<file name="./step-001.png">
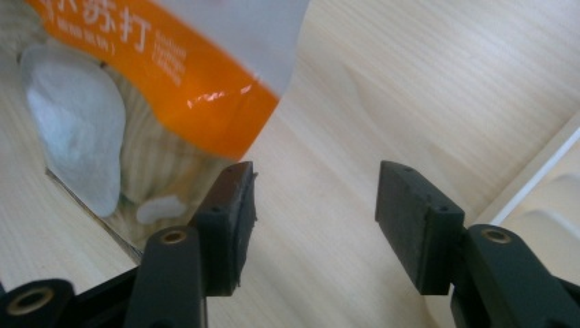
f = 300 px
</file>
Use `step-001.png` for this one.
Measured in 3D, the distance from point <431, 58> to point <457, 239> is 21cm.
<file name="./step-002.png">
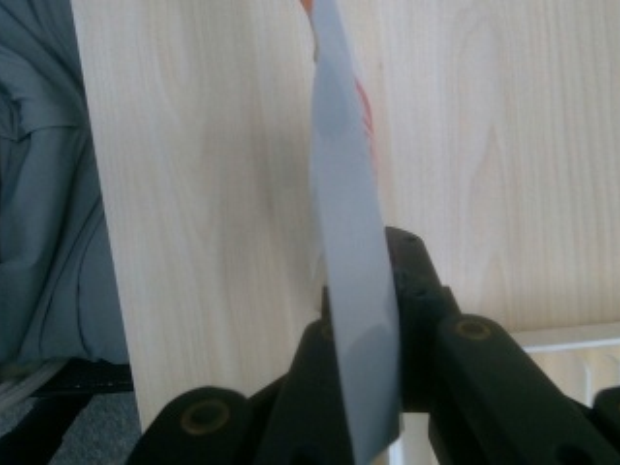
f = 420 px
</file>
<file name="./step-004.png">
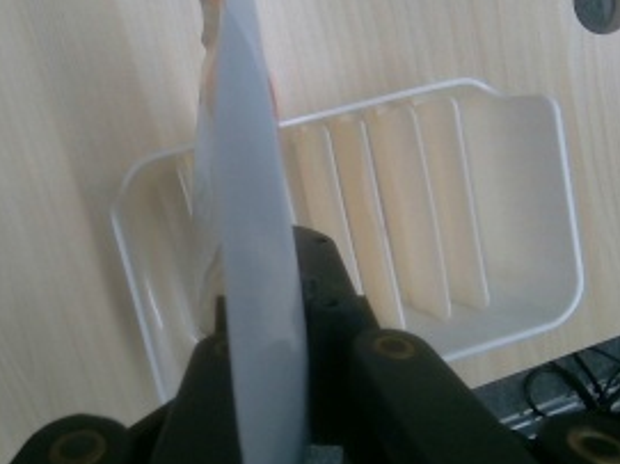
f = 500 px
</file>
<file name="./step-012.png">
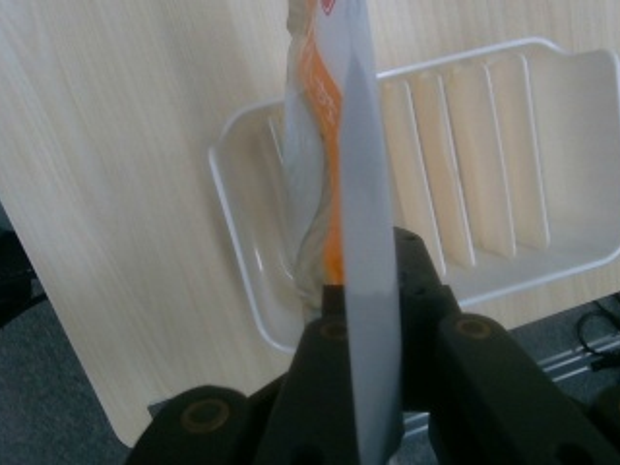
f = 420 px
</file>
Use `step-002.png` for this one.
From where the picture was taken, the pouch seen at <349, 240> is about 7cm away.
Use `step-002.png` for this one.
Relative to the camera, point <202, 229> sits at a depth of 28cm.
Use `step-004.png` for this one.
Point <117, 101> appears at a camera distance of 30cm.
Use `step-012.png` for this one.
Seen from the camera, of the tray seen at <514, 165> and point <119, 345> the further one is point <119, 345>.
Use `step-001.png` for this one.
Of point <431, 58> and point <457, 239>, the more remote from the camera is point <431, 58>.
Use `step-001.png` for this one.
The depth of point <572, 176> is 19cm.
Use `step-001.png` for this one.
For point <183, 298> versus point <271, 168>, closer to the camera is point <183, 298>.
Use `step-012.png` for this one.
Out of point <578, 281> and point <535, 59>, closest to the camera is point <535, 59>.
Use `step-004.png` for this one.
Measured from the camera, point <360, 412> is 7cm away.
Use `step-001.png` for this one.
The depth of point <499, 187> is 19cm.
